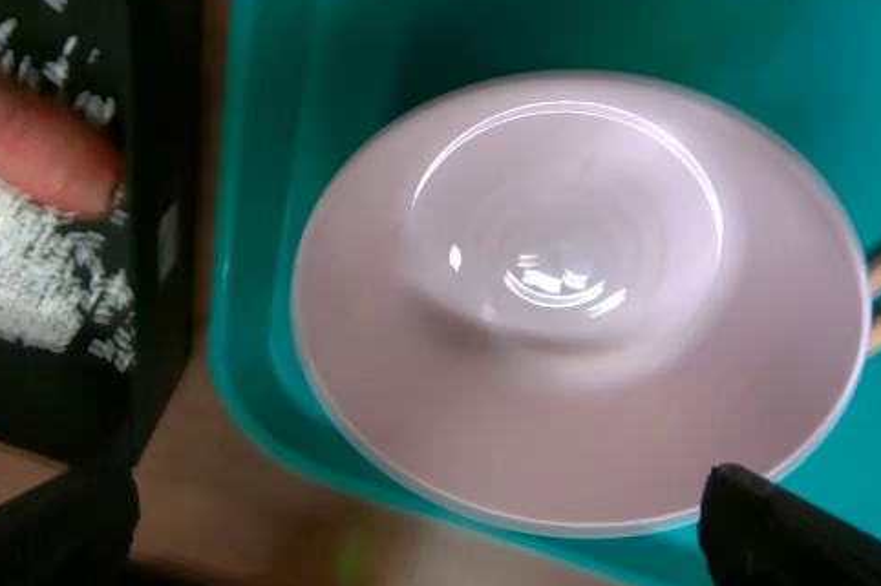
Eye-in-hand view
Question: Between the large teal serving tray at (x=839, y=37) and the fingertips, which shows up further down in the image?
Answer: the fingertips

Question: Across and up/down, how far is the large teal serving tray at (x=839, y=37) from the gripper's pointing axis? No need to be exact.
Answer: right: 9 cm; up: 6 cm

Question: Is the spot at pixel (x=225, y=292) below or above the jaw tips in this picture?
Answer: above

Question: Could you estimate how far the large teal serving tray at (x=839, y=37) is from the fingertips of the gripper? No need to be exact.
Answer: 13 cm

